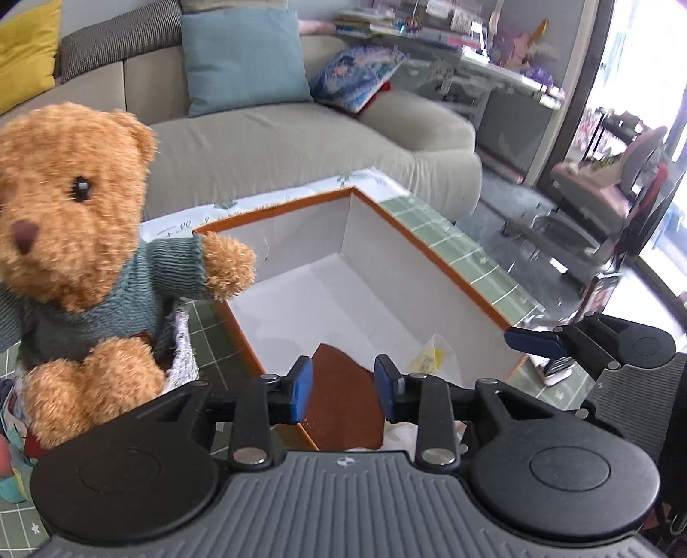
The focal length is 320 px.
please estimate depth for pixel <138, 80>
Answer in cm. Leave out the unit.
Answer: 73.5
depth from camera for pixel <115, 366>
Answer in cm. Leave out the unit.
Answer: 12.3
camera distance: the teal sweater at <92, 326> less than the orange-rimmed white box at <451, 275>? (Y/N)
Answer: Y
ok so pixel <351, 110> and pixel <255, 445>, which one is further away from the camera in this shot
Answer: pixel <351, 110>
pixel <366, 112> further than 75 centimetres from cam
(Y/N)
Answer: Y
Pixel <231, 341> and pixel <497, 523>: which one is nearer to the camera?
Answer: pixel <497, 523>
